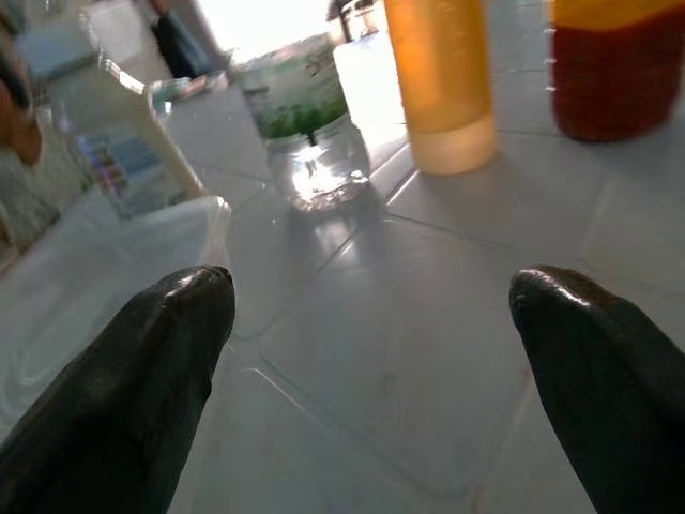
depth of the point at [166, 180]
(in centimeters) 26.7 centimeters
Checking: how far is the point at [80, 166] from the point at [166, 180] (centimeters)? 5.1 centimeters
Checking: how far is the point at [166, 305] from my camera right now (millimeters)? 72 millimeters
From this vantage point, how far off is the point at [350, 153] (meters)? 0.257 meters
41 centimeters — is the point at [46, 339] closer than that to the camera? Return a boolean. true
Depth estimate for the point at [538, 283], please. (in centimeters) 8.9 centimeters
